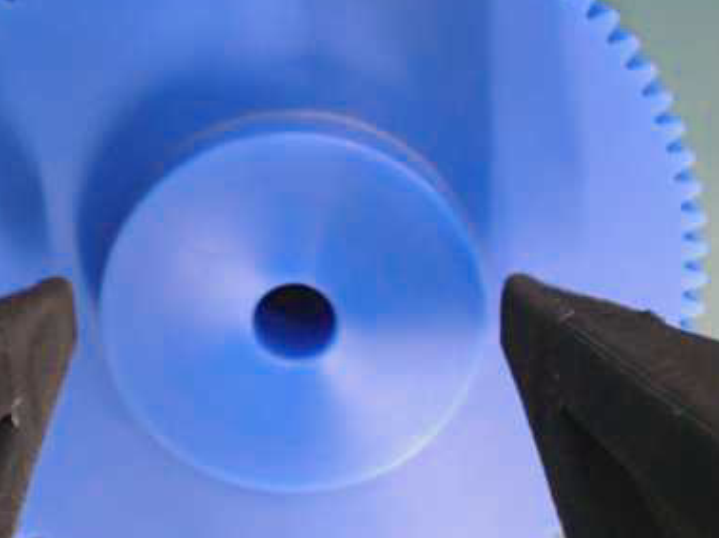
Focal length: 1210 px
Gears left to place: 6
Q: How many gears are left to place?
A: There are 6 gears left to place.
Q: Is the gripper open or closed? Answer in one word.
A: Open
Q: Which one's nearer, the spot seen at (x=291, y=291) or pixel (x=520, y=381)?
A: Closer: pixel (x=520, y=381)
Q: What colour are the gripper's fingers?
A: Dark brown or black
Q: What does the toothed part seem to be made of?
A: Smooth plastic
